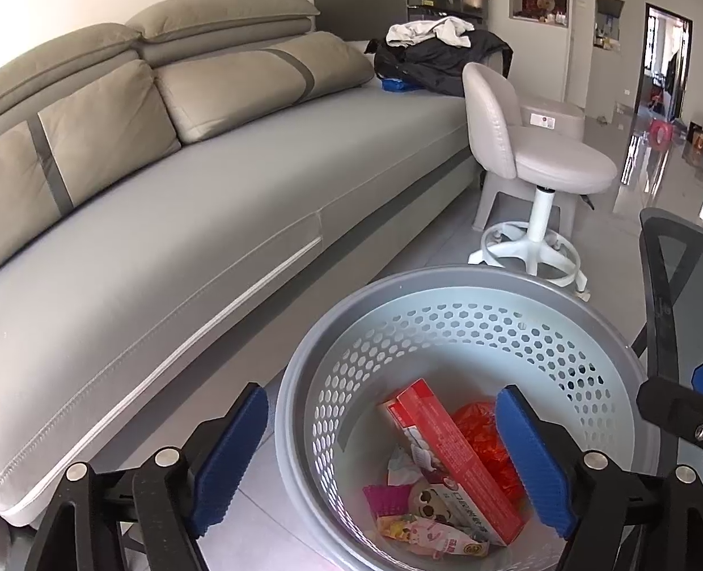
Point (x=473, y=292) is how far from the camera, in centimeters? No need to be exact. From where the picture was taken, point (x=473, y=292) is about 30 cm away.
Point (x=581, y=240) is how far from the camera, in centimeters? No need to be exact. From where the picture was taken, point (x=581, y=240) is about 107 cm away.
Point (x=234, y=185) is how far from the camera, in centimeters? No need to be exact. From where the picture was taken, point (x=234, y=185) is about 47 cm away.
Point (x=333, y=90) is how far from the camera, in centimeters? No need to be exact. From where the picture was taken, point (x=333, y=90) is about 108 cm away.
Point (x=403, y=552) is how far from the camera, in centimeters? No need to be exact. From where the picture was taken, point (x=403, y=552) is about 30 cm away.
